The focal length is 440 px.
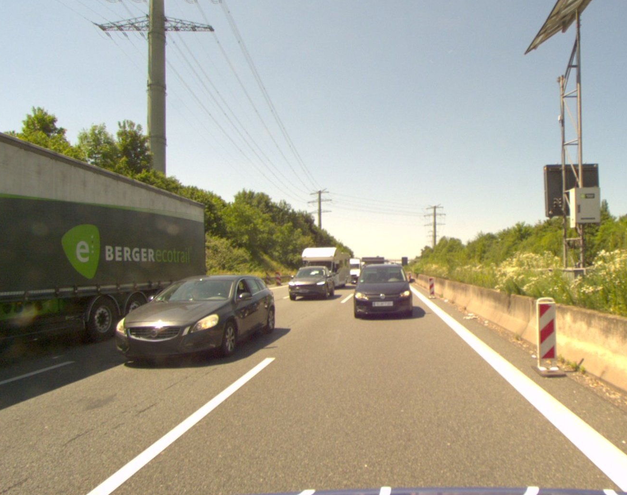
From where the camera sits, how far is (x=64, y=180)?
9.69 meters

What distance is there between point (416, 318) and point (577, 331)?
7265 mm

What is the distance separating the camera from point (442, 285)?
21496 mm

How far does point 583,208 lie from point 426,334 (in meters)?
4.46

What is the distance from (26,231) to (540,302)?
365 inches

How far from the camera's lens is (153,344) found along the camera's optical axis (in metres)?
7.23

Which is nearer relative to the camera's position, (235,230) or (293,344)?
(293,344)

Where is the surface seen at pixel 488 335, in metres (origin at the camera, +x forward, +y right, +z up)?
(9.32, 4.03, -2.00)

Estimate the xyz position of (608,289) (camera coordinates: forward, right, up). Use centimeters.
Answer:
(545, 414, -59)

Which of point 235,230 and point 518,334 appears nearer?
point 518,334

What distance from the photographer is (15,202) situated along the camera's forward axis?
27.9 ft

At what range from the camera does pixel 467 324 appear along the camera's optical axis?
11078 mm

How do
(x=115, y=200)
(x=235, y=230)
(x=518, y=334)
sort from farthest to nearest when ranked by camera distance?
(x=235, y=230), (x=115, y=200), (x=518, y=334)

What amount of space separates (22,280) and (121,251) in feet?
9.55

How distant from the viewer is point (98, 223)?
10638 millimetres

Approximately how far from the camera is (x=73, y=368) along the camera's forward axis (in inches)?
333

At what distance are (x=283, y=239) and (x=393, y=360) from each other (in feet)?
236

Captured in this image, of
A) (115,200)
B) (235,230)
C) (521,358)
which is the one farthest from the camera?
(235,230)

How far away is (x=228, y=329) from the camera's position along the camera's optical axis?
26.8 feet

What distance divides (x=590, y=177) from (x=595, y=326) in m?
4.56

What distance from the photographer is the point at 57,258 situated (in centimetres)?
934

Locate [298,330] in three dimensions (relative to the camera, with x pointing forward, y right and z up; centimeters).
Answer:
(1177, -28, -223)

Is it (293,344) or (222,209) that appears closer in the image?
(293,344)
